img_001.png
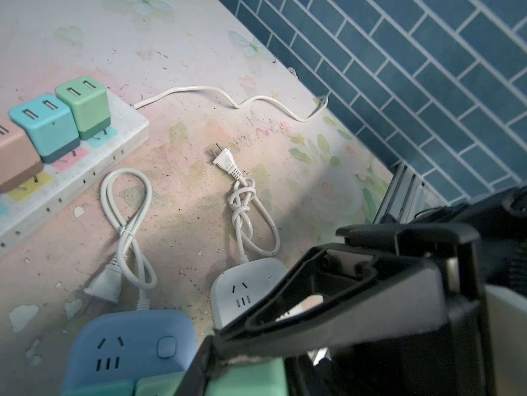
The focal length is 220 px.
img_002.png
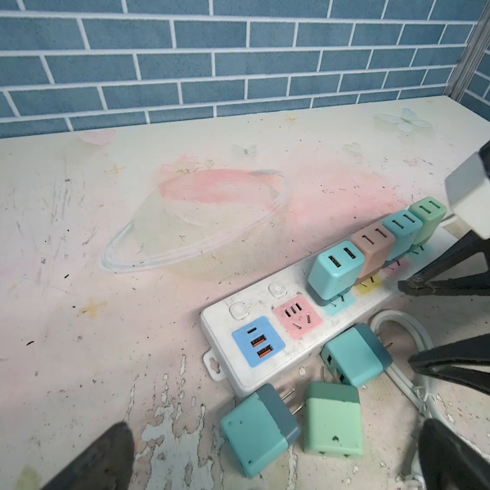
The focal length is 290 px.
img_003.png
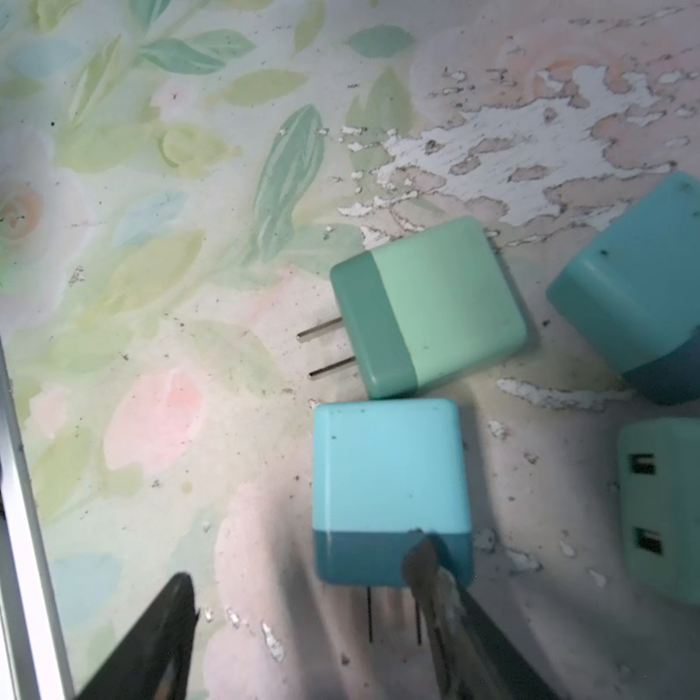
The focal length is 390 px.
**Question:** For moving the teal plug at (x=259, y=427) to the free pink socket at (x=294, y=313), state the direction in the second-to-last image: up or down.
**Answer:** Up.

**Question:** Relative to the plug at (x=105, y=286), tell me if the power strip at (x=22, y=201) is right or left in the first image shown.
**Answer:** Left.

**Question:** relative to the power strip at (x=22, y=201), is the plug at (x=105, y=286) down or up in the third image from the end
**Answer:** Down.

